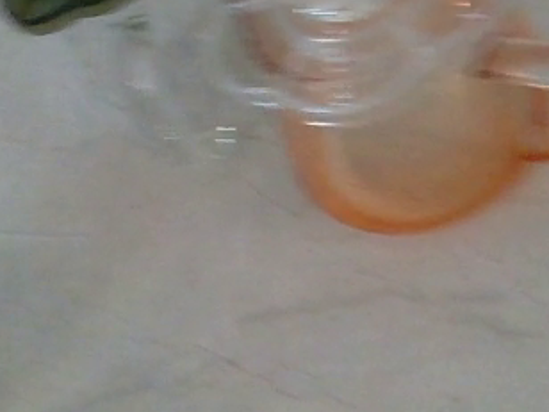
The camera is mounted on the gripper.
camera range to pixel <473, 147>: 27.5cm.
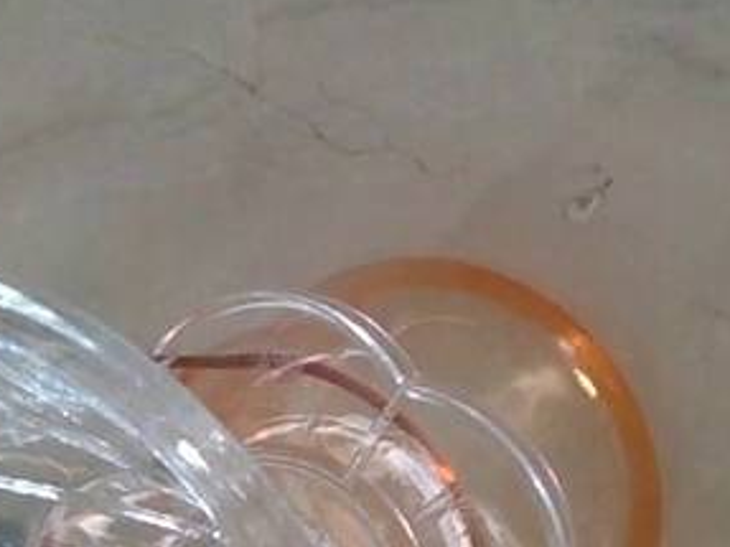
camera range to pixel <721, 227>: 21.3cm.
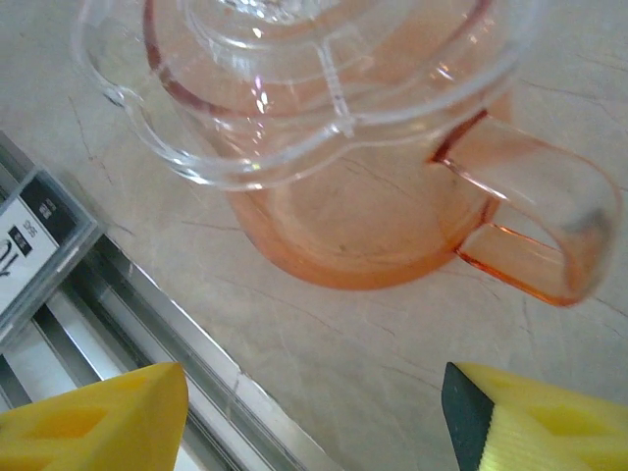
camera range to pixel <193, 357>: 15.3cm.
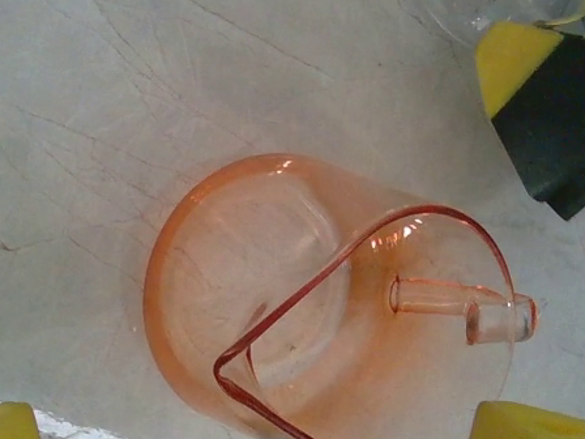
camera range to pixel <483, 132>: 26.7cm.
